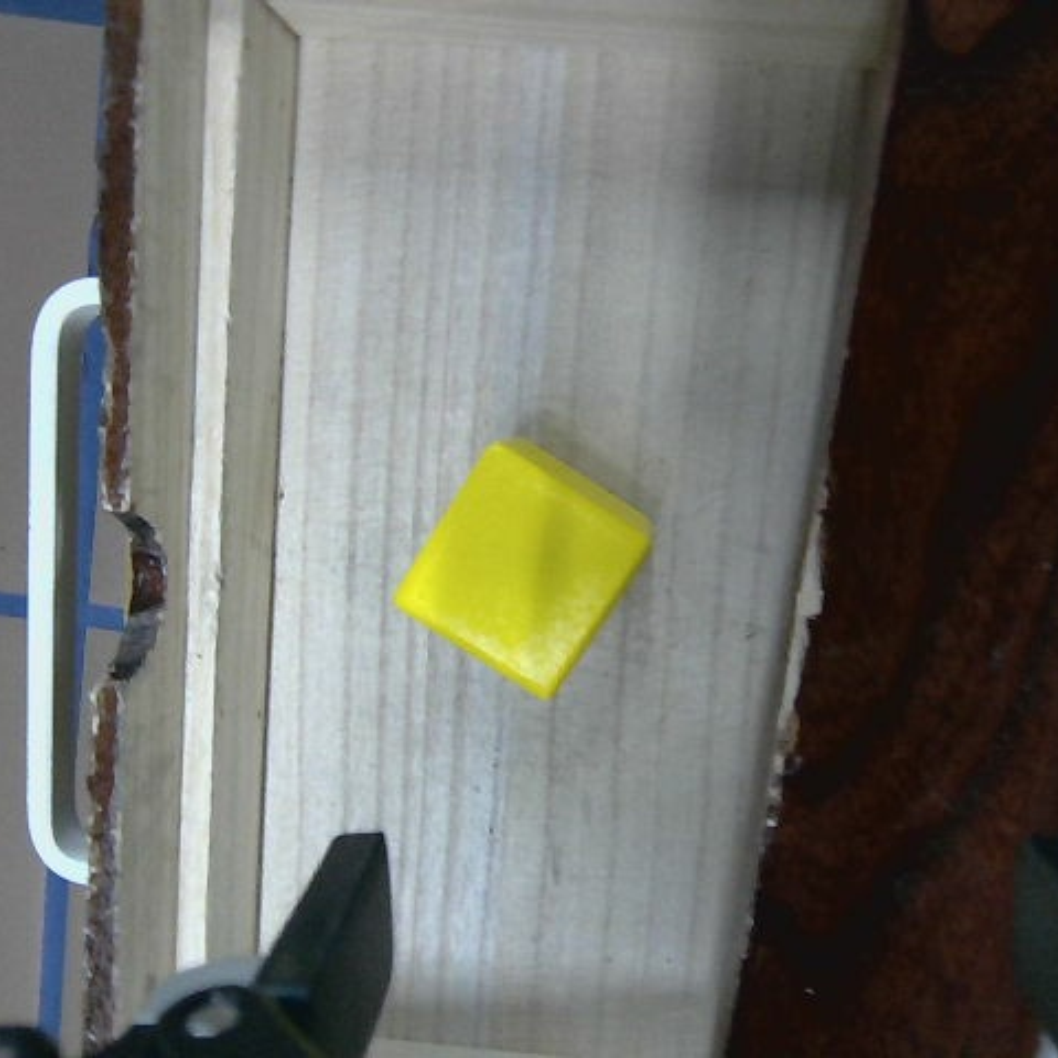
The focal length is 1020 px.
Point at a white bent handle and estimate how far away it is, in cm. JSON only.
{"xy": [58, 331], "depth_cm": 26.4}
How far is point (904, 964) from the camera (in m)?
0.226
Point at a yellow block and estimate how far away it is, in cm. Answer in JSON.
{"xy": [534, 552], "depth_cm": 25.5}
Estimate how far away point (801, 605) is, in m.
0.217
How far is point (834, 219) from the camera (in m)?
0.289
